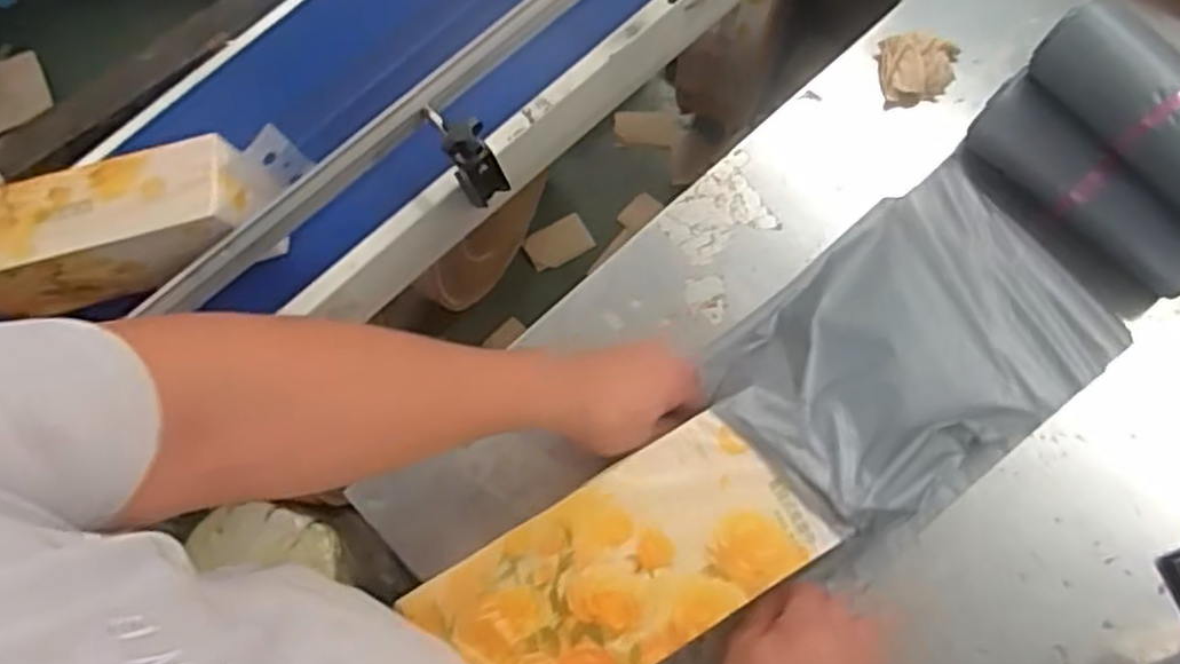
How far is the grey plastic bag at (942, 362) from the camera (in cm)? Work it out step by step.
Edges: (778, 471), (1044, 244)
True size: about 28.7 cm
Size in the image = sqrt((1044 - 778)^2 + (471 - 244)^2) = 350 px
Focal length: about 830 px
Depth = focal length * true size / size in the image = 830 * 28.7 / 350 = 68.1 cm
